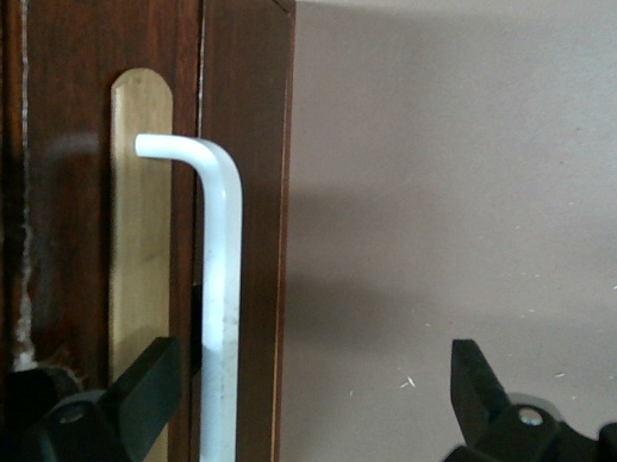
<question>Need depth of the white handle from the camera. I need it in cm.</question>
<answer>13.9</answer>
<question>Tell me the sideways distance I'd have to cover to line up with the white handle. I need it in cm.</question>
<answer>left 3.0</answer>
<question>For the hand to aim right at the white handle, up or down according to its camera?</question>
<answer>up</answer>
